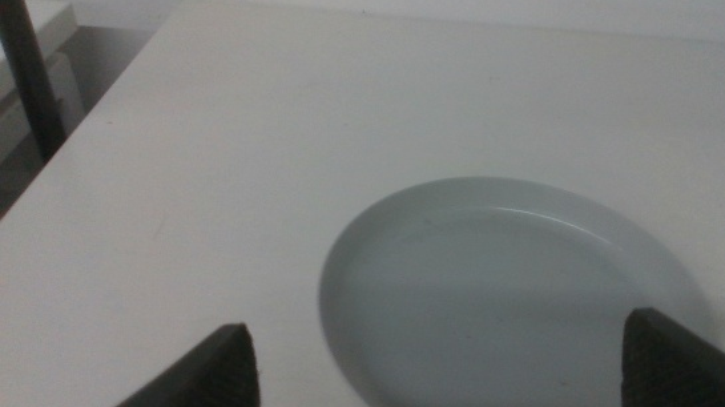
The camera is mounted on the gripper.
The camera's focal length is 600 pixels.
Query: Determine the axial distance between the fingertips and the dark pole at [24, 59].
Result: about 11.1 inches
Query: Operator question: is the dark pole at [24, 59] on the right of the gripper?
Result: no
